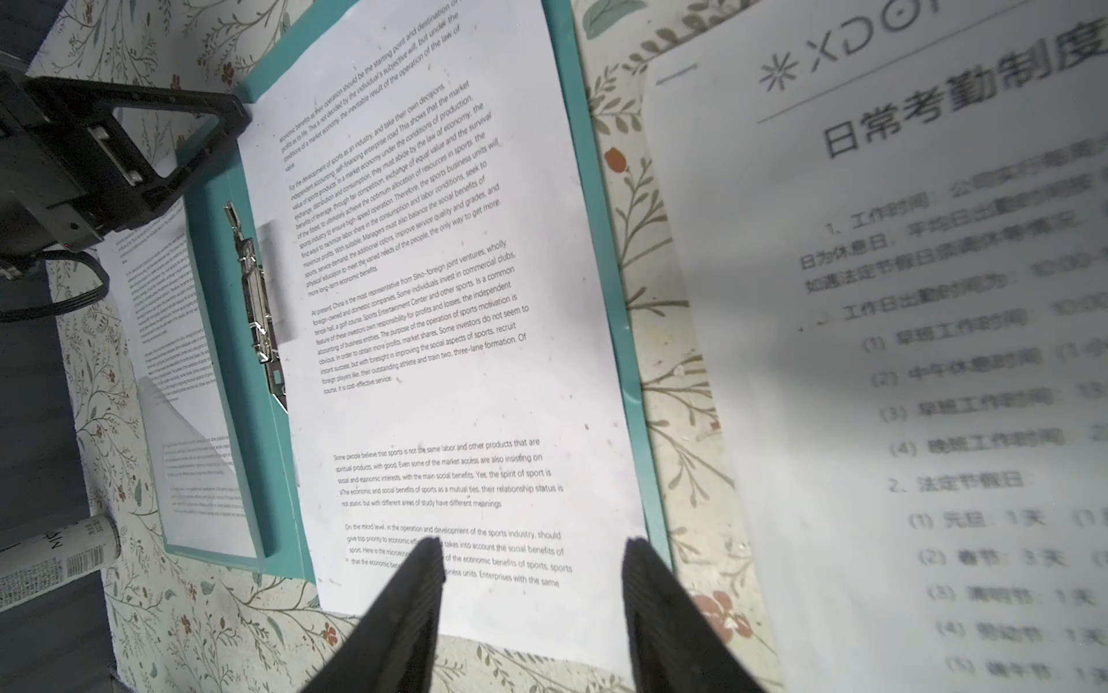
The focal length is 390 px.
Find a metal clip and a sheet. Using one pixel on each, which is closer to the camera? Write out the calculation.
Metal clip: pixel (259, 319), depth ≈ 24.3 cm
Sheet: pixel (456, 408), depth ≈ 18.9 cm
Compare the depths: 18.9 < 24.3
Answer: sheet
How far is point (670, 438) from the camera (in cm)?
14.5
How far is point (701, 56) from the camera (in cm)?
12.8
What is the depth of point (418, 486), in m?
0.21
